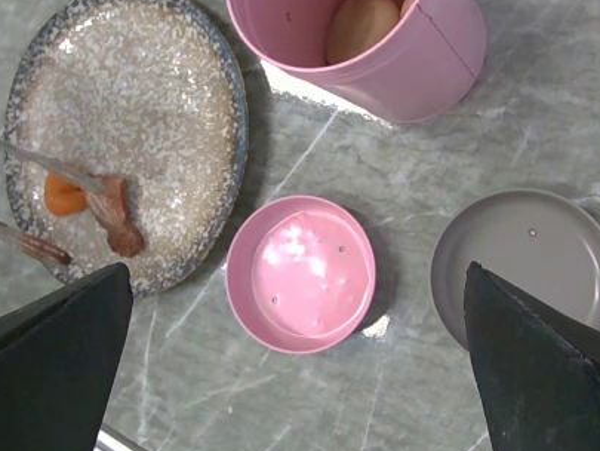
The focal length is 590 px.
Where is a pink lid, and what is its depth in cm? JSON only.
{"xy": [301, 267], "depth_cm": 43.6}
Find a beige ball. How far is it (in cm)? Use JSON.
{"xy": [368, 15], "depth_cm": 38.0}
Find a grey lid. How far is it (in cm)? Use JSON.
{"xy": [532, 238], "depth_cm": 37.3}
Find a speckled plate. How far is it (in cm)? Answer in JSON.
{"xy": [128, 89], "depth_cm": 51.0}
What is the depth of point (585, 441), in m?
0.081
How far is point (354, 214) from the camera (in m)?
0.430
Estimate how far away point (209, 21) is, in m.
0.462
